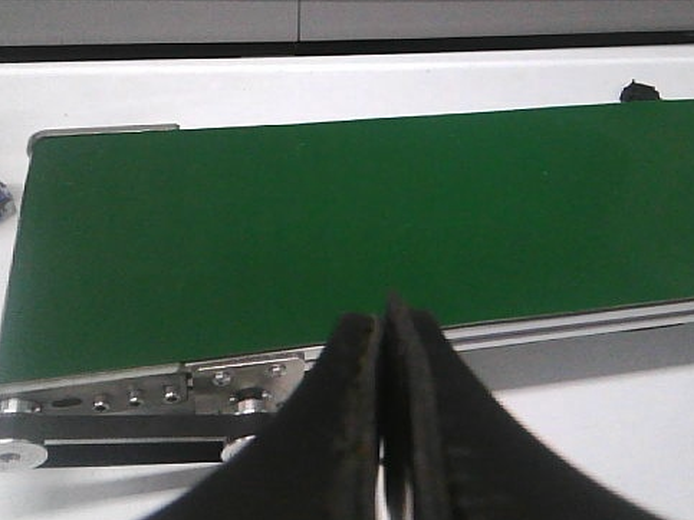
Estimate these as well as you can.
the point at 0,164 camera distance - 46.7 cm.
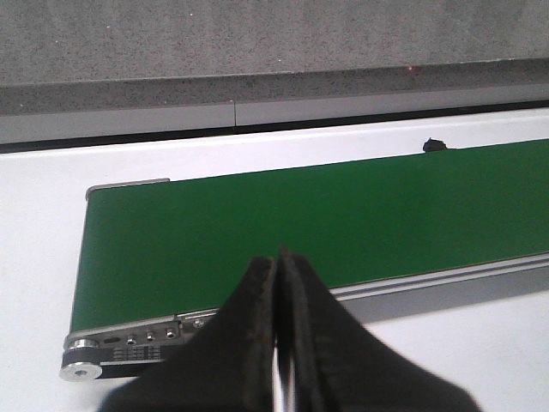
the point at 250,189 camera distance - 42.0 cm.
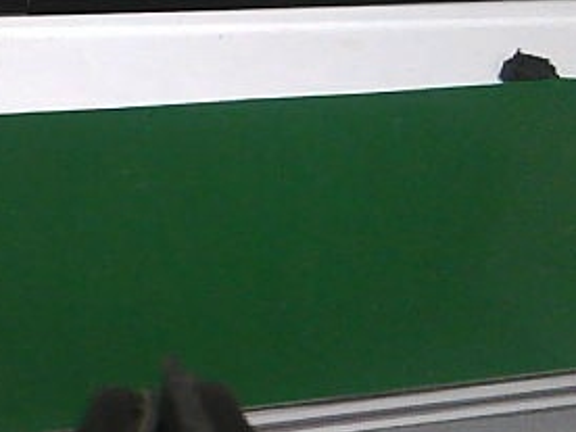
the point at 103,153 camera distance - 39.8 cm.
